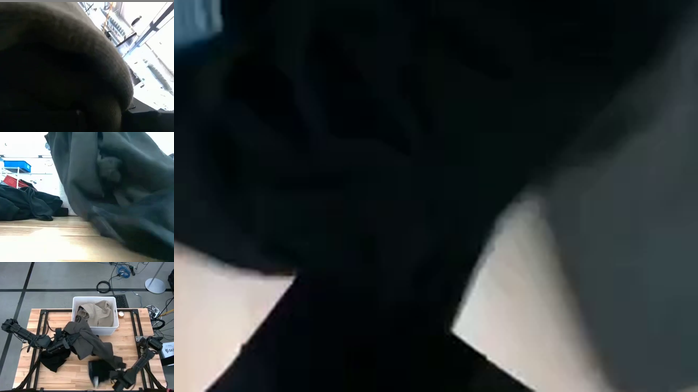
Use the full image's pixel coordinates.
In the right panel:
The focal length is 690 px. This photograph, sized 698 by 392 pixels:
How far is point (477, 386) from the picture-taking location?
0.070 metres

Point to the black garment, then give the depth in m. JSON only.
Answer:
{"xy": [337, 302], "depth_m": 0.089}

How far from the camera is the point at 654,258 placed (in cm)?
17.4

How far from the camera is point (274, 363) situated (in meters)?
0.070

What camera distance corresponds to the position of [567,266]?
0.171 m

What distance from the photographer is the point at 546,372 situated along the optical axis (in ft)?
0.601

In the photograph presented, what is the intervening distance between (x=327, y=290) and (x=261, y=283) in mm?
62

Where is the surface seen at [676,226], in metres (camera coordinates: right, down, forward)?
(0.053, 0.007, 0.172)

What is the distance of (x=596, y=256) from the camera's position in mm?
171

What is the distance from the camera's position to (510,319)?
0.175 m

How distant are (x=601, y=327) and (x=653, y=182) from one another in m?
0.038

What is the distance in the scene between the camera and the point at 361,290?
0.317 ft

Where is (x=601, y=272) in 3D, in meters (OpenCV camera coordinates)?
(0.037, 0.018, 0.173)
